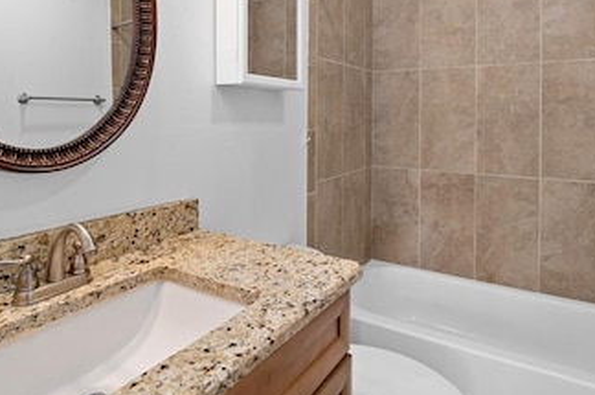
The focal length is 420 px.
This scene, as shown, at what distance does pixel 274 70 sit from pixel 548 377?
4.52 ft

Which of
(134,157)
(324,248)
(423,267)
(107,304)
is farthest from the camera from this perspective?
(423,267)

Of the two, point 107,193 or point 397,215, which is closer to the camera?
point 107,193

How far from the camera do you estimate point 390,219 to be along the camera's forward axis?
8.16ft

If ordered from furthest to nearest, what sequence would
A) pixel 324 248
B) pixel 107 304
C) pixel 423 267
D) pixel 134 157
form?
pixel 423 267
pixel 324 248
pixel 134 157
pixel 107 304

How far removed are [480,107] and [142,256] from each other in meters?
1.83

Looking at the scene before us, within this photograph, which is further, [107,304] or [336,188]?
[336,188]

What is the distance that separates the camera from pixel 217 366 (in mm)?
612

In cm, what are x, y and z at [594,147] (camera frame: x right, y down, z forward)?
(136, -25, 195)

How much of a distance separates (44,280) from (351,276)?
2.10 ft

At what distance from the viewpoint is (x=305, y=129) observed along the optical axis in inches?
70.0

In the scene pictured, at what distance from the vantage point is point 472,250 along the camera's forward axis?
2294 mm

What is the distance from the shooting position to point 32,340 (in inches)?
30.6

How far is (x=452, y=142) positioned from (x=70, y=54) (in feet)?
6.26

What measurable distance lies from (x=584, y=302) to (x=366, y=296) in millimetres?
1007

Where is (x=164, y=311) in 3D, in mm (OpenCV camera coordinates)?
(-303, 243, 977)

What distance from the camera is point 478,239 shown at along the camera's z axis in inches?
89.2

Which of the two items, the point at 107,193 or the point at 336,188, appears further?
the point at 336,188

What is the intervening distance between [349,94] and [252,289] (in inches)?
60.4

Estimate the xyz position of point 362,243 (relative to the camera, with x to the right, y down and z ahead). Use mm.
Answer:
(360, 227, 2434)

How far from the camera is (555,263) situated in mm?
2114

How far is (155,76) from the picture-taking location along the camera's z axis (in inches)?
42.7

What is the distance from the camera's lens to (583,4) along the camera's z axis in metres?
1.86
